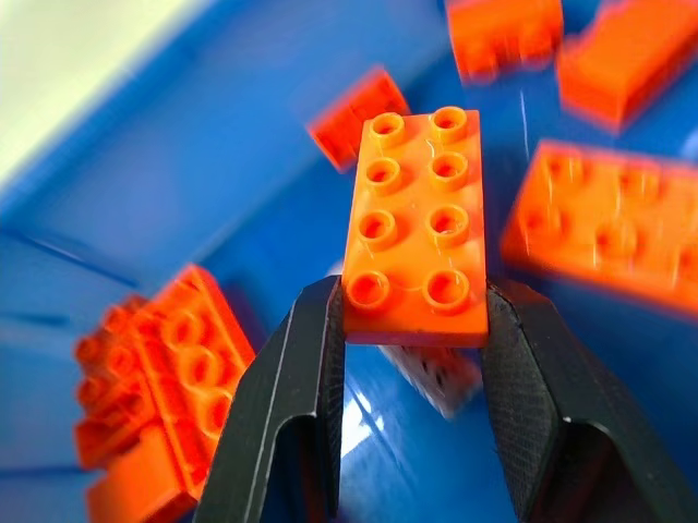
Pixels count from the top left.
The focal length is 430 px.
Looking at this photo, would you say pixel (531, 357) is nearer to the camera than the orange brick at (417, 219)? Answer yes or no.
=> yes
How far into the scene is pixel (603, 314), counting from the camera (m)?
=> 0.102
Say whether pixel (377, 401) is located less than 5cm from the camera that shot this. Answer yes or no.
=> no
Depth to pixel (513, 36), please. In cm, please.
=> 13.4
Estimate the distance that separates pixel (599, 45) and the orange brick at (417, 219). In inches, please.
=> 3.1
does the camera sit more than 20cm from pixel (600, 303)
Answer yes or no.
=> no
